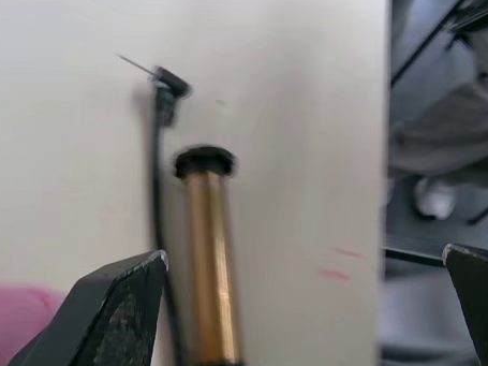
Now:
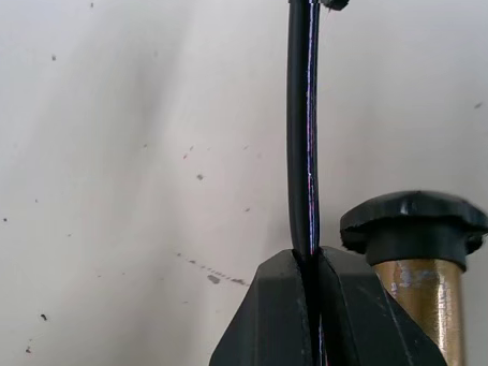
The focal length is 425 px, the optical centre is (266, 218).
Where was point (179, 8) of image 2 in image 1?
[162, 48]
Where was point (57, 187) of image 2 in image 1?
[108, 144]
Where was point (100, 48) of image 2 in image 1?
[121, 73]
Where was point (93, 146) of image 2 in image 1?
[124, 124]
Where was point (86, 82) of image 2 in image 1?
[115, 91]
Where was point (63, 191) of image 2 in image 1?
[111, 146]
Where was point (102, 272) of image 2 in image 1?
[135, 181]
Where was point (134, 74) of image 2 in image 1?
[141, 86]
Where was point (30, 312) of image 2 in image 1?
[104, 200]
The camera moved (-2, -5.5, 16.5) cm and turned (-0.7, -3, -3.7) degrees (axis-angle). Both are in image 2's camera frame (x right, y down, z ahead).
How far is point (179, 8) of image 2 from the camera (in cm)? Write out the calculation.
Match in image 1: (162, 48)
Lens distortion: small
With the camera's turn undone = (162, 48) rotated by (0.7, 3, 3.7) degrees = (196, 38)
Disparity in y = 38 − 8 = 30 px
Pixels from centre = 38 − 218 = -180 px
Depth = (focal length × move down − pixels from centre × move ahead) / disparity = (425 × (-5.5) − (-180) × 16.5) / 30 = (-2337.5 − (-2970)) / 30 = 632.5 / 30 = 21.1 cm
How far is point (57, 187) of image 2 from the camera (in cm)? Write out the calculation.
Match in image 1: (108, 144)
Lens distortion: small
With the camera's turn undone = (108, 144) rotated by (0.7, 3, 3.7) degrees = (138, 131)
Disparity in x = 138 − 57 = 81 px
Pixels from centre = 138 − 266 = -128 px
Depth = (focal length × move right − pixels from centre × move ahead) / disparity = (425 × (-2) − (-128) × 16.5) / 81 = (-850 − (-2112)) / 81 = 1262 / 81 = 15.6 cm
